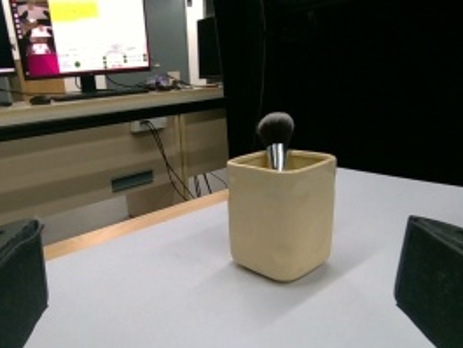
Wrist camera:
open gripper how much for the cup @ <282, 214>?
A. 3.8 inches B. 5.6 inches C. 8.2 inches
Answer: A
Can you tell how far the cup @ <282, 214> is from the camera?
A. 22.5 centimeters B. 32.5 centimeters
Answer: B
